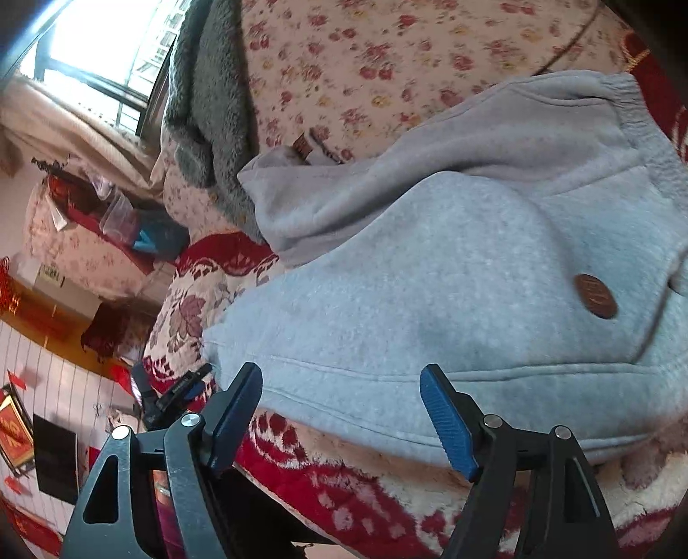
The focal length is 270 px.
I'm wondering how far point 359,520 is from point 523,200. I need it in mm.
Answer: Roughly 301 mm in a straight line.
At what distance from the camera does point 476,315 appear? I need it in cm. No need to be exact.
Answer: 14 cm, roughly.
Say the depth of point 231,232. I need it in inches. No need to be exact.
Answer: I'd estimate 27 in.
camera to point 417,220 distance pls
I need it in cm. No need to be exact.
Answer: I'd say 21 cm.
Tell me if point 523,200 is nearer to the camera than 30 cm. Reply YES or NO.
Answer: YES.
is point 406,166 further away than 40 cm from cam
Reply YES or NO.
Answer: NO.
